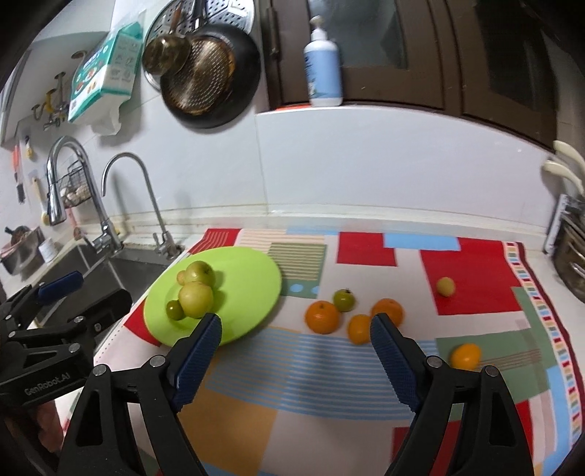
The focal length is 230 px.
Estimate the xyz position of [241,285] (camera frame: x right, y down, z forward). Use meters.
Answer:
(-0.085, 0.052, 0.340)

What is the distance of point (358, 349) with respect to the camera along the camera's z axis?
235 millimetres

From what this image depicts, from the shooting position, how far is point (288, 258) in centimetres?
39.8

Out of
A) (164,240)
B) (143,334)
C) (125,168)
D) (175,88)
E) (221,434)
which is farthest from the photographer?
(125,168)

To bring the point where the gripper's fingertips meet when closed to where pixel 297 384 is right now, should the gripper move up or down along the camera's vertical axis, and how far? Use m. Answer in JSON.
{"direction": "down", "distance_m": 0.101}

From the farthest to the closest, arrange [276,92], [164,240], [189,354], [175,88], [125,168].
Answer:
[125,168] > [164,240] > [276,92] > [175,88] > [189,354]

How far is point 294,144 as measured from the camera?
1.252 feet

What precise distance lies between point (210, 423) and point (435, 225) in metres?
0.48

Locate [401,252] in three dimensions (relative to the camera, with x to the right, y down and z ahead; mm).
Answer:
(191, 1, 377)

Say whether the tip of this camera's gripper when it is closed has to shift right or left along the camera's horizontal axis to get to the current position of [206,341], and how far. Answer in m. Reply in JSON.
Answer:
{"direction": "left", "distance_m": 0.041}

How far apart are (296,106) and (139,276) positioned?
0.50m

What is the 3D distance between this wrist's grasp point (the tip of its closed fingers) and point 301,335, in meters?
0.15

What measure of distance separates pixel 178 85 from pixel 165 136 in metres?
0.15

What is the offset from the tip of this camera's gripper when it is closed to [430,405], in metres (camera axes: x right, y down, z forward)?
(0.039, 0.009, -0.083)

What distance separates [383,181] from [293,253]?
0.708ft

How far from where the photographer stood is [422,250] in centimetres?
37.1

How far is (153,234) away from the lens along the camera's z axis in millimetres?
414

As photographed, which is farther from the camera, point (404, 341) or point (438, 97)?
point (438, 97)

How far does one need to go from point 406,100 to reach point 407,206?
22.2 centimetres

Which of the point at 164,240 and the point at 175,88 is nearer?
the point at 175,88

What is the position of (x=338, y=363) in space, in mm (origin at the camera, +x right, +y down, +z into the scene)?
(47, 122, 223)

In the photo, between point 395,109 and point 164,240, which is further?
point 164,240

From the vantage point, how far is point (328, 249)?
1.328ft

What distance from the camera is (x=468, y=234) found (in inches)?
14.49

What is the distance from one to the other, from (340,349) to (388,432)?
0.11 metres

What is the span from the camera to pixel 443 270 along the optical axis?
1.063 feet

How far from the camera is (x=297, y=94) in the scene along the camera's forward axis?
1.246 feet
